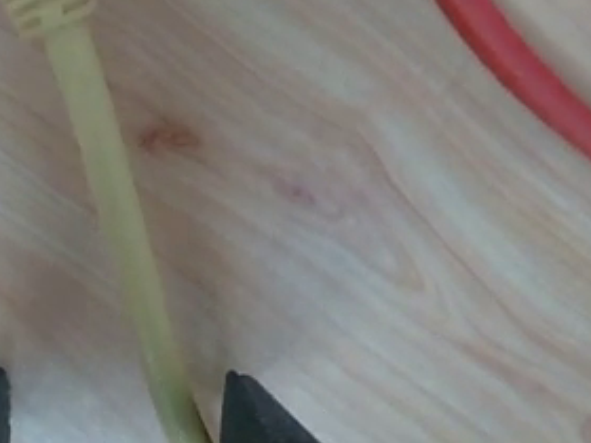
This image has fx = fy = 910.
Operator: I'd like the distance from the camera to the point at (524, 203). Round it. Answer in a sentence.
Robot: The z-distance from the camera to the point at (524, 203) is 15 centimetres.
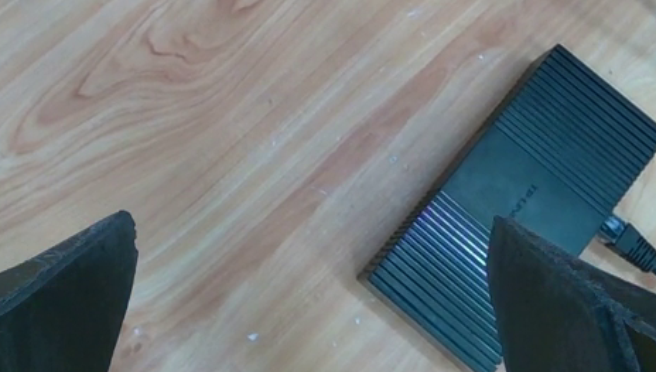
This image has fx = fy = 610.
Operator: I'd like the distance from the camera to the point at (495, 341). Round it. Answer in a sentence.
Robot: The z-distance from the camera to the point at (495, 341) is 26 centimetres.
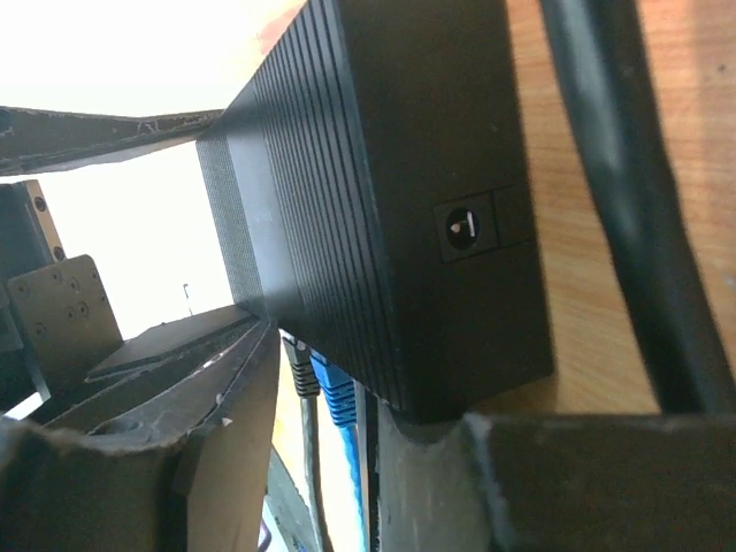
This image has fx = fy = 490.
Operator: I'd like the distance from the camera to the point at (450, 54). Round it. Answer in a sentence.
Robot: The z-distance from the camera to the point at (450, 54) is 7 centimetres.
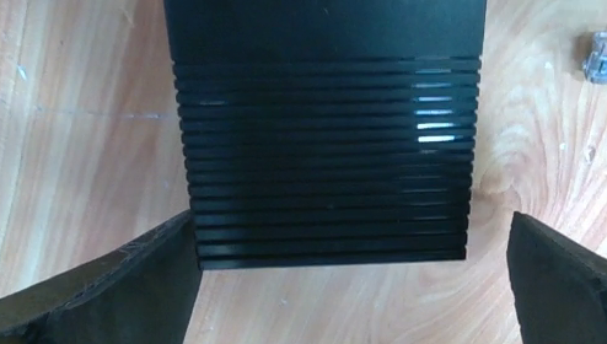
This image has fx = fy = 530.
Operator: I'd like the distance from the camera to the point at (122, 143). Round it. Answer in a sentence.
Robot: The z-distance from the camera to the point at (122, 143) is 15 centimetres.
